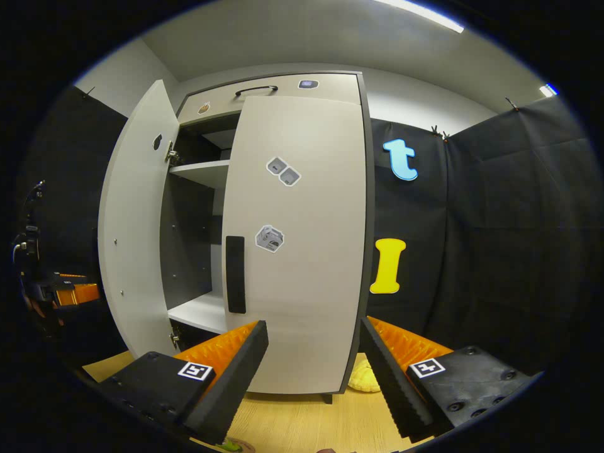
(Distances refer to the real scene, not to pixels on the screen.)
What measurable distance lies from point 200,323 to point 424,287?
105.5 centimetres

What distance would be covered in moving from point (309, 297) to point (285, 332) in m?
0.10

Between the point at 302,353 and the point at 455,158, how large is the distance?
4.123ft

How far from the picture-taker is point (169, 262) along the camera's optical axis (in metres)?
0.47

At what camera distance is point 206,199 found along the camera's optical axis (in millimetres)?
669

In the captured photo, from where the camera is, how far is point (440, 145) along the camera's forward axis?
0.93 m

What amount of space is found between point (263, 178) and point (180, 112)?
0.43 m

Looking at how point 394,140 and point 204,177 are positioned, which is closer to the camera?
point 204,177

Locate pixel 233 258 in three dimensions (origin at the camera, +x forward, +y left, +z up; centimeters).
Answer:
(34.1, 12.3, -6.5)

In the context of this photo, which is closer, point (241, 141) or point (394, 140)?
point (241, 141)

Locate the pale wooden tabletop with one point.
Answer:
(296, 421)

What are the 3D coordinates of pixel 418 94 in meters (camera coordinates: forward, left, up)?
(1.046, -0.894, 1.190)

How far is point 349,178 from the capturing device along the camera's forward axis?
0.35 metres

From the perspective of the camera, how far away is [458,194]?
2.726ft

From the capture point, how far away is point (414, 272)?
36.12 inches

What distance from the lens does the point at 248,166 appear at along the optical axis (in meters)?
0.36

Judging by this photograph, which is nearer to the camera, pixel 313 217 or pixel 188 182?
pixel 313 217

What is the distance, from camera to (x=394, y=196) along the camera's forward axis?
94.0 cm
